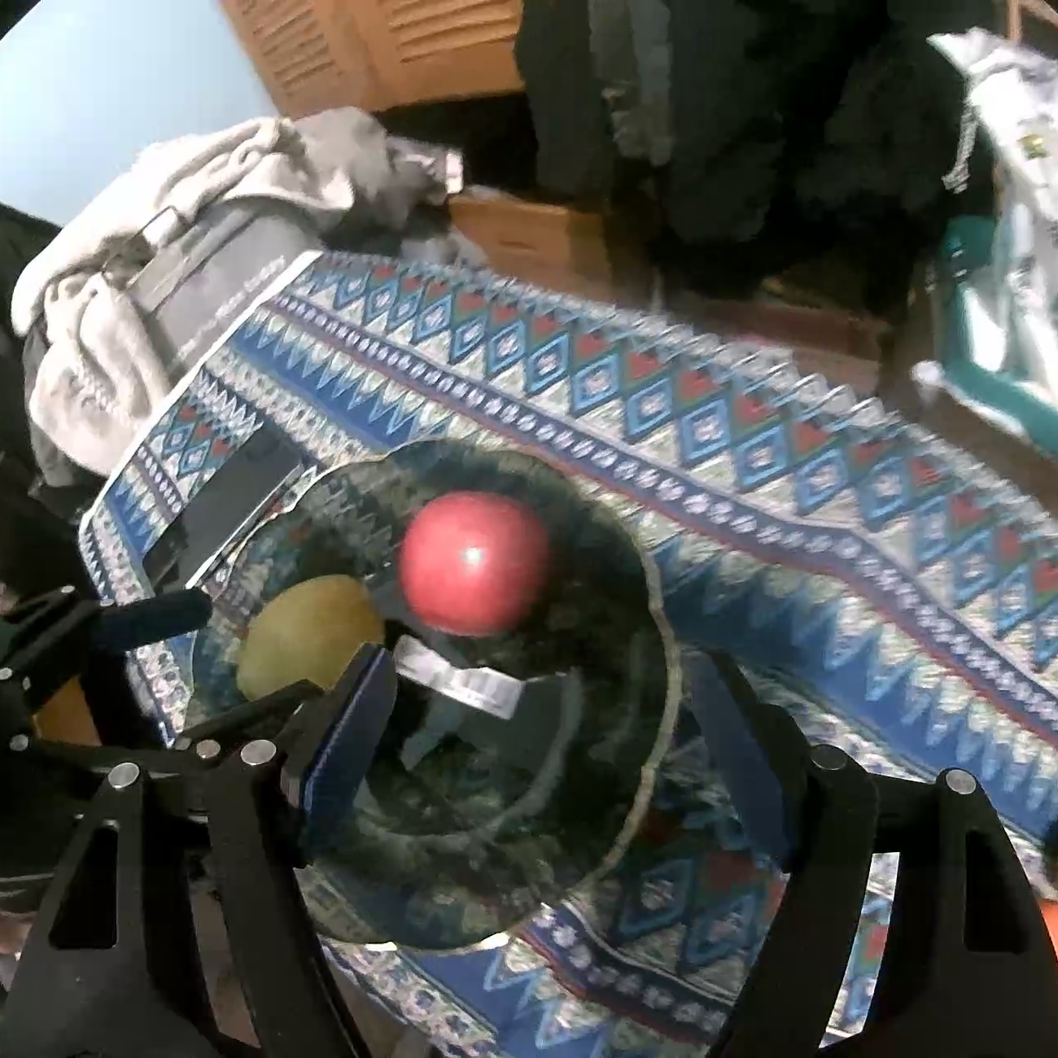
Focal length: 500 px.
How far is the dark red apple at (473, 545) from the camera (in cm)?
21.0
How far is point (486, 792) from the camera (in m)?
0.21
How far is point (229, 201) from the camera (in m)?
0.37
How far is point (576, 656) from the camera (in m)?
0.23
